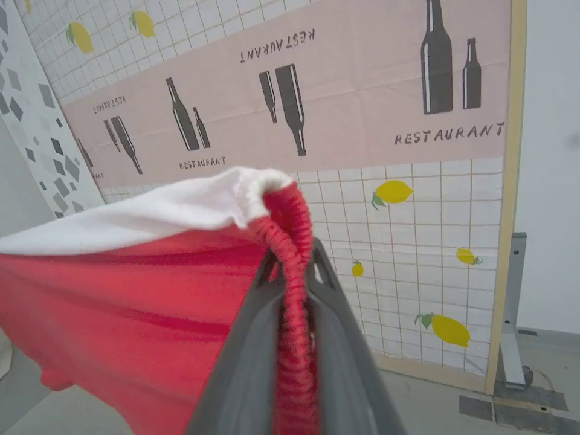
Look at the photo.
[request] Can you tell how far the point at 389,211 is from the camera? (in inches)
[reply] Looks like 22.9 inches.
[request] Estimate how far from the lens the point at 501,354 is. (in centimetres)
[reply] That's 68.4 centimetres.
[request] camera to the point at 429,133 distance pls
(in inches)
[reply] Close to 19.2 inches.
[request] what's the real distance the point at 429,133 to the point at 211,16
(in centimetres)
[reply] Around 46.5 centimetres.
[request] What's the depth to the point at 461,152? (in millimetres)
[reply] Approximately 478 millimetres.
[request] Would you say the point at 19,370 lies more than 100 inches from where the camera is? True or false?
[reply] False.
